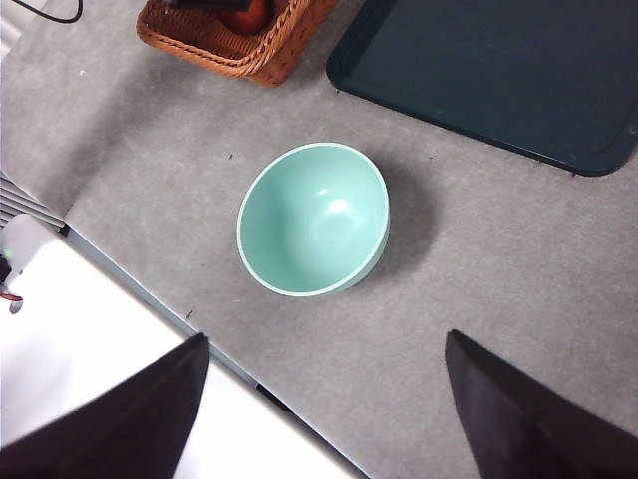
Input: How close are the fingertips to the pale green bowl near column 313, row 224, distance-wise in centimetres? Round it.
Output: about 27 cm
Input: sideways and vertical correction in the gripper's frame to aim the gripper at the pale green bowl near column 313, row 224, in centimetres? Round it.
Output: 1 cm left; 6 cm down
